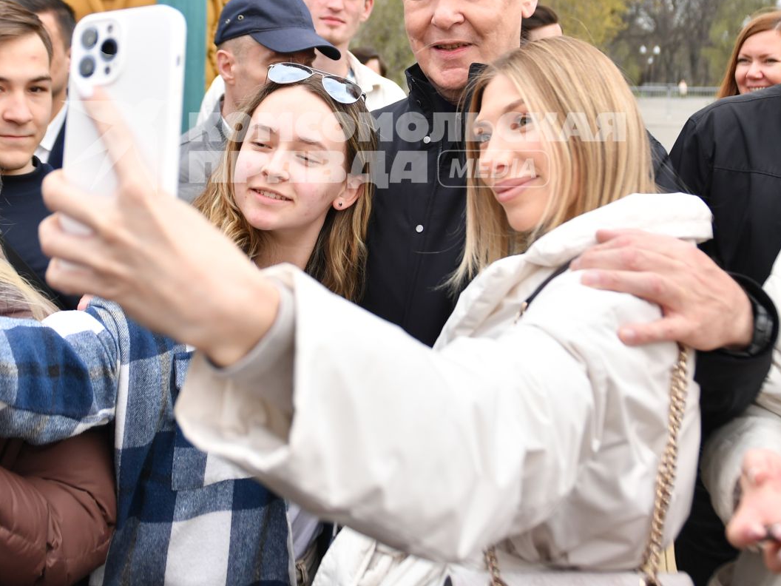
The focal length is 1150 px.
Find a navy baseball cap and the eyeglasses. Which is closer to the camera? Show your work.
Navy baseball cap: at (271, 22), depth ≈ 204.7 cm
Eyeglasses: at (328, 80), depth ≈ 146.4 cm
Depths: 146.4 < 204.7
Closer: eyeglasses
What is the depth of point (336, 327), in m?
0.756
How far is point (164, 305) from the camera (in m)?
0.731
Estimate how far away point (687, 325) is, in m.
0.952
